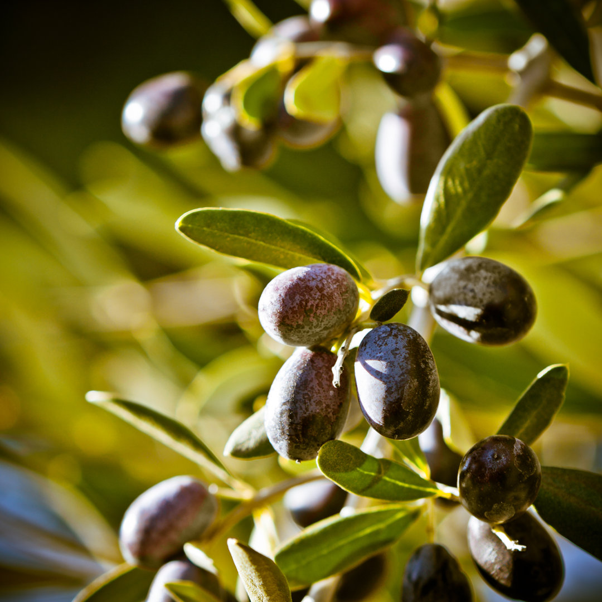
- width across the green leaf @ x=261, y=238: 0.8 centimeters
- width across the unripe olive @ x=396, y=381: 1.3 centimeters
- the green leaf @ x=261, y=238 camera distance: 15.7 centimeters
- sensor-to-unripe olive @ x=396, y=381 distance: 13.8 centimeters
- max dimension of the unripe olive @ x=396, y=381: 1.8 centimeters
